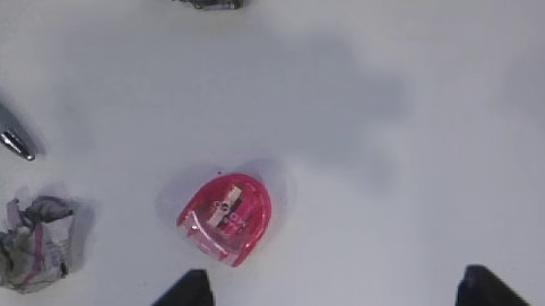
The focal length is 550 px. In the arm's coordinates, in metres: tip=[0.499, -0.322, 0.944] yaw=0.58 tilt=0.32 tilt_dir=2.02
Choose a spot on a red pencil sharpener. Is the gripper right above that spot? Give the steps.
Red pencil sharpener: pixel (225, 219)
Going straight down, the gripper lands at: (312, 185)
Error right in the picture ≈ -0.041 m
Error up in the picture ≈ -0.013 m
Picture right, in the arm's axes = (cos(yaw), sin(yaw)) = (cos(0.58), sin(0.58)) = (0.836, 0.548)
Picture up, in the arm's axes = (-sin(yaw), cos(yaw)) = (-0.548, 0.836)
Move = error right · picture right + error up · picture up = -0.041 · (0.836, 0.548) + (-0.013) · (-0.548, 0.836) = (-0.027, -0.033) m
Target = tip + move = (0.499, -0.322) + (-0.027, -0.033) = (0.472, -0.355) m
Length of the move = √((-0.027)² + (-0.033)²) = 0.043 m
Lined up (within 0.02 m)? 0.043 ≥ 0.02, so no
